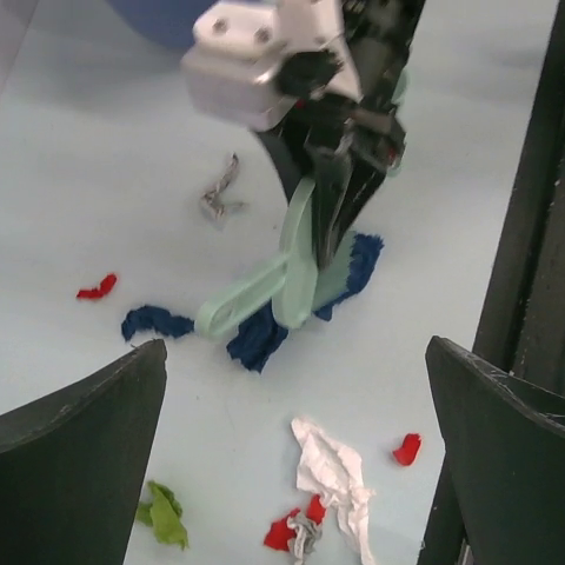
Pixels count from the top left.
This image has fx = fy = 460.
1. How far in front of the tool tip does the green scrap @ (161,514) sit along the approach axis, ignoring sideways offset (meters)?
Still 0.038 m.
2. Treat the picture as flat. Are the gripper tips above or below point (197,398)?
In the picture, the gripper tips are above point (197,398).
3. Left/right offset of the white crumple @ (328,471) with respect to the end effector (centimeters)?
My estimate is 2.7 cm right.
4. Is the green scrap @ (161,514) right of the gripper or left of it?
From what I can see, left.
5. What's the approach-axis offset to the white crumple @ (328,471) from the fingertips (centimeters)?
Something like 7.3 cm.
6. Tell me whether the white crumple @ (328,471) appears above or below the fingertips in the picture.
In the picture, the white crumple @ (328,471) is below the fingertips.
